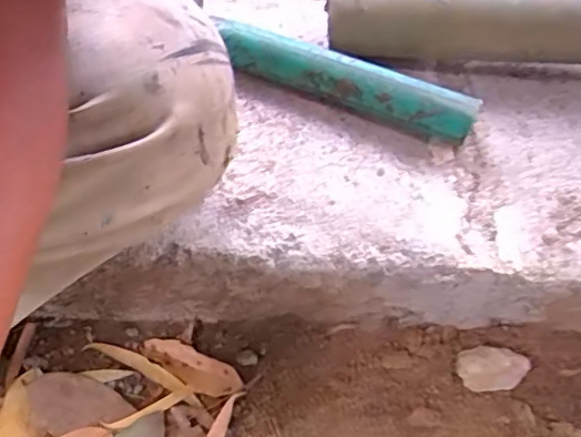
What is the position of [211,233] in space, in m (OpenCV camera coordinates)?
(-0.052, 0.010, 0.404)

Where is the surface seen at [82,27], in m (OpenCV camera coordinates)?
(-0.097, -0.088, 0.293)

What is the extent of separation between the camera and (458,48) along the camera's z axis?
1.612 feet

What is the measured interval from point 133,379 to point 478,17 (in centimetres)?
35.6

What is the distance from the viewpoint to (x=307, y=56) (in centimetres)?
46.2

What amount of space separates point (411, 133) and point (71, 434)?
32.3 centimetres

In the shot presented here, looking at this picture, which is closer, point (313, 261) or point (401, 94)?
point (313, 261)

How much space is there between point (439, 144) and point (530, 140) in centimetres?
7.1

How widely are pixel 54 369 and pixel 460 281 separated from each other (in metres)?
0.295

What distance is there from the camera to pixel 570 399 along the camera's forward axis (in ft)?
1.577

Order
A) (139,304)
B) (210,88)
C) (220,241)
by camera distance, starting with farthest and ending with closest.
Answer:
(139,304), (220,241), (210,88)

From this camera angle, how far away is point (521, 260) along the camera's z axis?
1.405 feet

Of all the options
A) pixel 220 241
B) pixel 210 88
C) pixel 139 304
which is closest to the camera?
pixel 210 88

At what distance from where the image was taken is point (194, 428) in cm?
44.9

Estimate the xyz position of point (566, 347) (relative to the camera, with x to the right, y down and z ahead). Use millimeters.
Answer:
(199, 96, 485)

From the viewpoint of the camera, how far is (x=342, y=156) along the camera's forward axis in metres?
0.454

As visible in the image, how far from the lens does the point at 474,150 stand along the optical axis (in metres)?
0.475

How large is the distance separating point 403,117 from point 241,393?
227mm

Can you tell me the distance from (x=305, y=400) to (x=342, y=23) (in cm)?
27.7

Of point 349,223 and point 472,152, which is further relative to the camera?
point 472,152

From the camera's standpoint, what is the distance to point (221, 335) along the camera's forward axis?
0.482m

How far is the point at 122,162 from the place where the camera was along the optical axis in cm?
29.4

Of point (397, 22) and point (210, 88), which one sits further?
point (397, 22)
